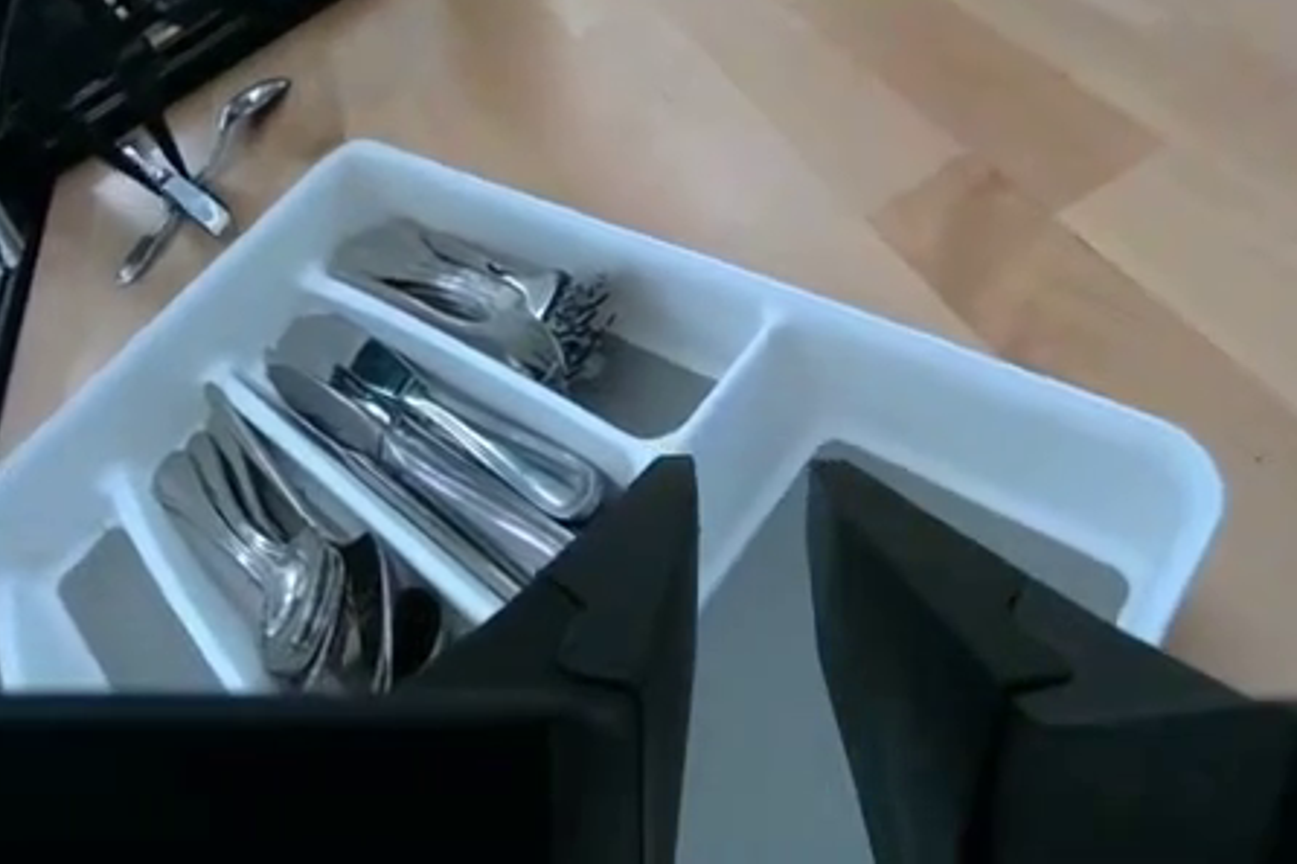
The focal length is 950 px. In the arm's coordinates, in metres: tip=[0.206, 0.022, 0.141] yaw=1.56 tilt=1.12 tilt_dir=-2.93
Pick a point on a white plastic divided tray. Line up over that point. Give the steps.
White plastic divided tray: at (50, 597)
Spot straight below the gripper: (1007, 826)
Offset right in the picture ≈ -0.361 m
Offset up in the picture ≈ 0.118 m
Picture right, in the arm's axes = (cos(yaw), sin(yaw)) = (cos(1.56), sin(1.56)) = (0.011, 1.000)
Picture up, in the arm's axes = (-sin(yaw), cos(yaw)) = (-1.000, 0.011)
Move = offset right * picture right + offset up * picture up = -0.361 * (0.011, 1.000) + 0.118 * (-1.000, 0.011) = (-0.122, -0.360) m
Goal = tip + move = (0.206, 0.022) + (-0.122, -0.360) = (0.084, -0.338) m
Distance to move = sqrt((-0.122)^2 + (-0.360)^2) = 0.380 m
Already lined up (within 0.02 m)? 0.380 >= 0.02, so no
